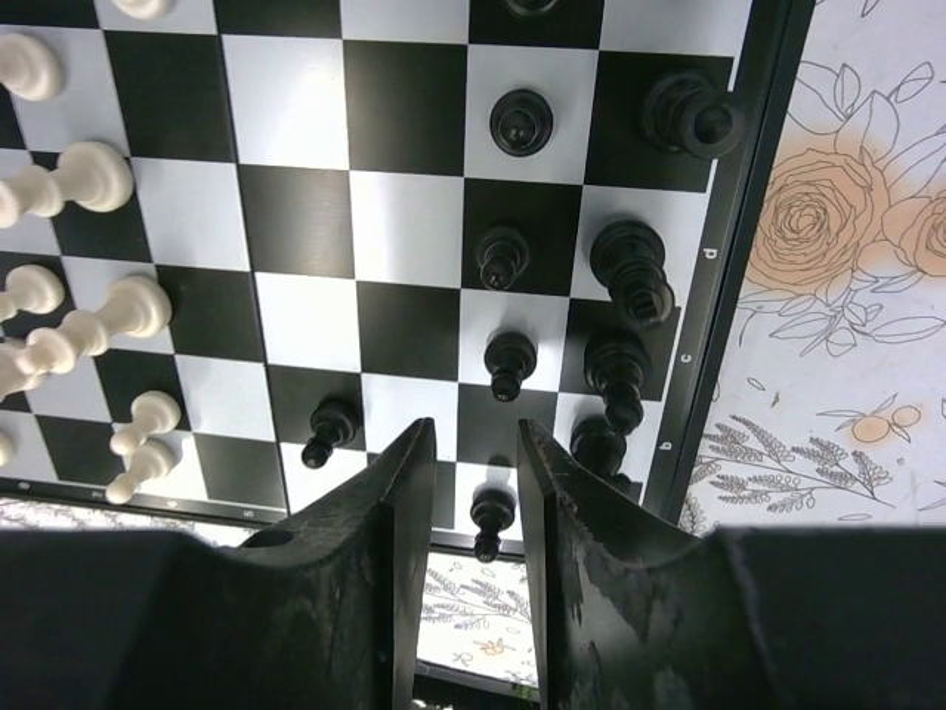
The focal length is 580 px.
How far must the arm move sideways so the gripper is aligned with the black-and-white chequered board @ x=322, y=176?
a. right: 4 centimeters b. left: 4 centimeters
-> b.
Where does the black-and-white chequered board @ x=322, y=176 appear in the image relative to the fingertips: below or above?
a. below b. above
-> b.
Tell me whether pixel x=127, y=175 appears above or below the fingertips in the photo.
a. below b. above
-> b.
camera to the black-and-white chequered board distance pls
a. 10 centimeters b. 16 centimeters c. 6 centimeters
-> b.
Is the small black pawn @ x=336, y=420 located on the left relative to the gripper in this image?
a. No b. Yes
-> b.
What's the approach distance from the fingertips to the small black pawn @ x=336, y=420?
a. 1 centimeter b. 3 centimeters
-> b.
